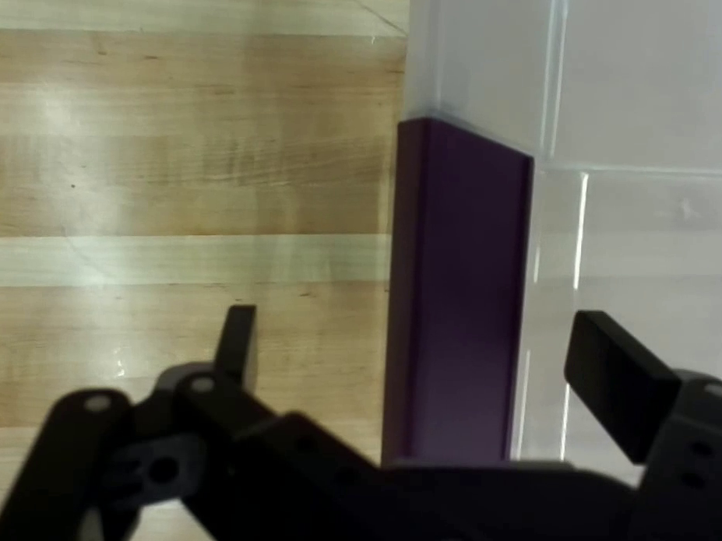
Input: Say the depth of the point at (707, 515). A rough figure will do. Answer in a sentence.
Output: The camera sees the point at (707, 515) at a depth of 80 millimeters.
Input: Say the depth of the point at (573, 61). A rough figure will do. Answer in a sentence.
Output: The camera sees the point at (573, 61) at a depth of 163 millimeters.
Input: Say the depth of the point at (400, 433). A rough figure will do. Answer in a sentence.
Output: The camera sees the point at (400, 433) at a depth of 169 millimeters.
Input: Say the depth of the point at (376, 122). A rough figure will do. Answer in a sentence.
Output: The camera sees the point at (376, 122) at a depth of 312 millimeters.
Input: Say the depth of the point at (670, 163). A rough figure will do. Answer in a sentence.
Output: The camera sees the point at (670, 163) at a depth of 346 millimeters.
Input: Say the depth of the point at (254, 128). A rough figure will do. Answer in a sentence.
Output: The camera sees the point at (254, 128) at a depth of 301 millimeters.
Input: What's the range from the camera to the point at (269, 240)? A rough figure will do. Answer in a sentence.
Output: The camera sees the point at (269, 240) at a depth of 312 millimeters.
